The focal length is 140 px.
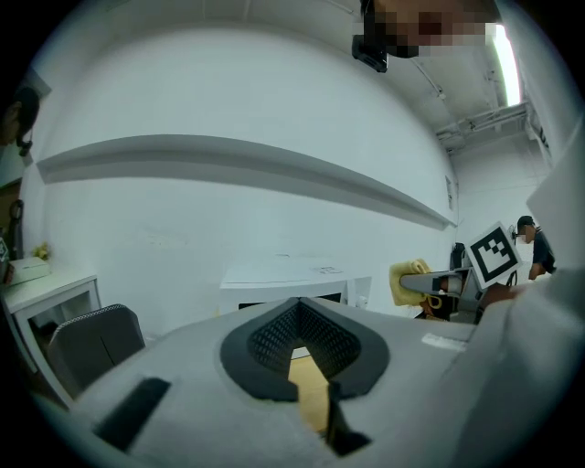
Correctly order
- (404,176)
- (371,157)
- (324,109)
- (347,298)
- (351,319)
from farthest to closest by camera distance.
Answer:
(404,176), (371,157), (324,109), (347,298), (351,319)

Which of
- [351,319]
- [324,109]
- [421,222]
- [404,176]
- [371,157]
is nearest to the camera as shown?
[351,319]

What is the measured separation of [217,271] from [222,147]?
1.958ft

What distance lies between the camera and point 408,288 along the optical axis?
194 millimetres

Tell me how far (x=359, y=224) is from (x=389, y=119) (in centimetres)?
101.7

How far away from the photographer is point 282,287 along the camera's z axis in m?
0.296

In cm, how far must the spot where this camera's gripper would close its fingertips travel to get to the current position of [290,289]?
20.9

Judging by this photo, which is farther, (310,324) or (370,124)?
(370,124)

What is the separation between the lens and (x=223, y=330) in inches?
2.39

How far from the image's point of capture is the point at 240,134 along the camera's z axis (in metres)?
0.494

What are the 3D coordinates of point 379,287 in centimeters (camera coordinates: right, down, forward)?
(71.2, 47.0, 101.6)

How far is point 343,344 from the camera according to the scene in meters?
0.062

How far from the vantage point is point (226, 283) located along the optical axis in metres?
0.276

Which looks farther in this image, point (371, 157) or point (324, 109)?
point (371, 157)

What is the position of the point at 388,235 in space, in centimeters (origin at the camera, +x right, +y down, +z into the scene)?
(78.2, 2.8, 104.0)

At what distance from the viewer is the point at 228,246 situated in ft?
2.085

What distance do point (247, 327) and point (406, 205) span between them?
159.9 cm

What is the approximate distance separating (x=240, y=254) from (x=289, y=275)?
37.9 centimetres

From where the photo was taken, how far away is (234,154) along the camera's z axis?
60.8cm

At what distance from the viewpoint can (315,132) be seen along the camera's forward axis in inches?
24.15

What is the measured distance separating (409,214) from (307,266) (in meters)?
1.381

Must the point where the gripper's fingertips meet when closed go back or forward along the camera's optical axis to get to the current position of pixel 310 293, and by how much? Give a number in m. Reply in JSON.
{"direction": "forward", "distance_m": 0.213}

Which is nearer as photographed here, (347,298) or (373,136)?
(347,298)

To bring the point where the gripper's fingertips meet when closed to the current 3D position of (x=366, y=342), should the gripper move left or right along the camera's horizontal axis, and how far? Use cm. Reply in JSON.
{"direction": "right", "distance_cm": 2.5}

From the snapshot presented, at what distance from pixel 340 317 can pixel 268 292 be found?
240 millimetres

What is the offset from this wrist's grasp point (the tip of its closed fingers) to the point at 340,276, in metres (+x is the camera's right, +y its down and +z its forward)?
(0.125, 0.078, 0.276)

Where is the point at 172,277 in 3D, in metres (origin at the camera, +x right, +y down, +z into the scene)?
(-0.610, 0.226, 0.531)
